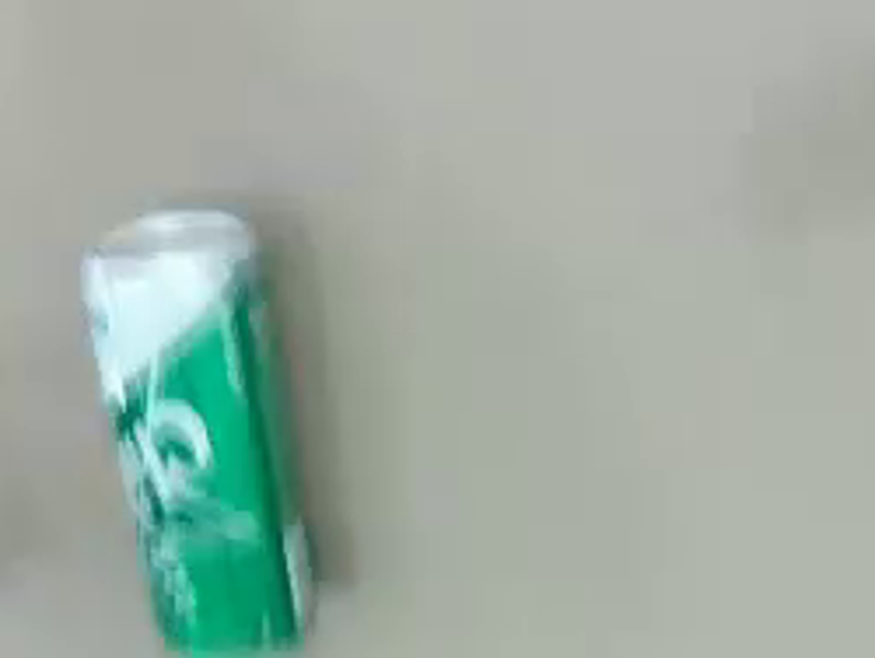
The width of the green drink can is 1.9 inches.
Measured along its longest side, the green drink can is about 5.4 inches.
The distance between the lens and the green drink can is 13.1 inches.
